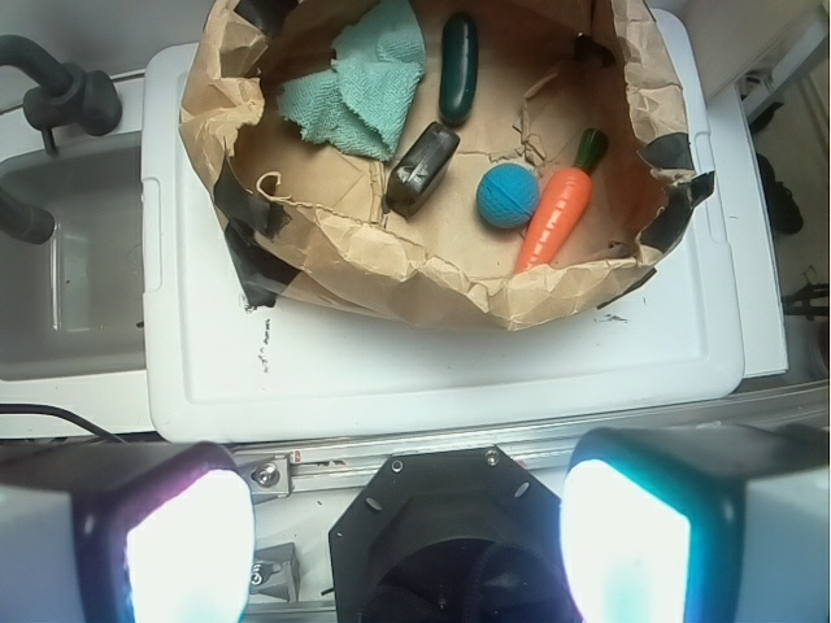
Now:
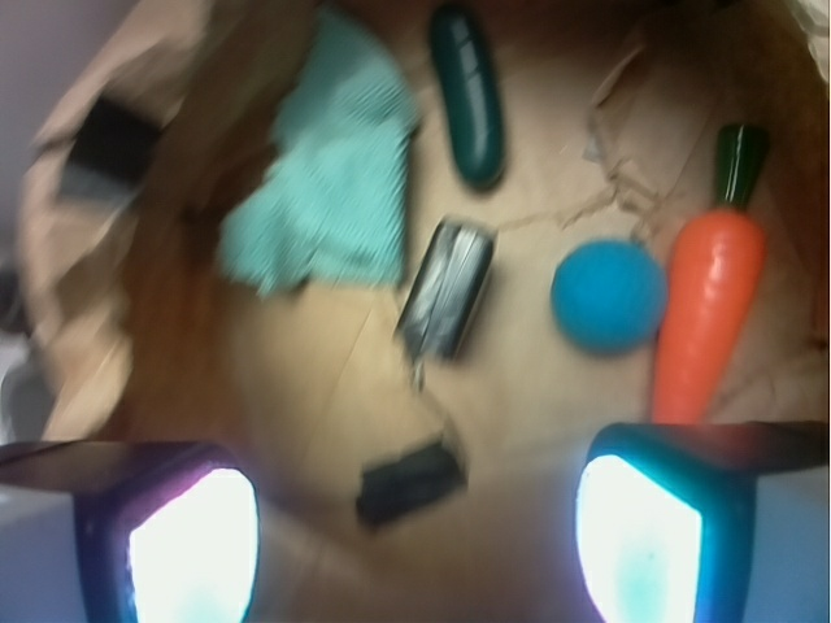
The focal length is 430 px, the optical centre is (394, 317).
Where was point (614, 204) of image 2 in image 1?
[522, 157]
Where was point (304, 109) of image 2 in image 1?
[361, 37]
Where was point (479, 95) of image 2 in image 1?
[466, 70]
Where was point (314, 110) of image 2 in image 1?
[367, 40]
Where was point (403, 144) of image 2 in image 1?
[417, 79]
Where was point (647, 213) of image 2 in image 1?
[538, 166]
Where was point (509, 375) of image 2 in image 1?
[439, 237]
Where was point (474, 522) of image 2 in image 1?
[395, 325]
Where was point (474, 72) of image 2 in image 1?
[466, 55]
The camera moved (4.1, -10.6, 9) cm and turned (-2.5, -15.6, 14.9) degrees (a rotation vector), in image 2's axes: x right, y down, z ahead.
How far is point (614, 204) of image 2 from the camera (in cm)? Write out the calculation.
In image 1: (522, 157)
Lens distortion: small
With the camera's turn undone = (522, 157) rotated by (2.5, 15.6, -14.9) degrees = (609, 67)
Parallax in y = 67 - 204 = -137 px
Pixels from centre = 67 - 317 = -250 px
Depth = (focal length × move down - pixels from centre × move ahead) / parallax = (430 × (-10.6) - (-250) × 9) / (-137) = (-4558 - (-2250)) / (-137) = -2308 / (-137) = 16.8 cm
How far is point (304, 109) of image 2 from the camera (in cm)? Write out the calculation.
In image 1: (361, 37)
Lens distortion: too large to triangulate
Estimated depth ≈ 18.0 cm
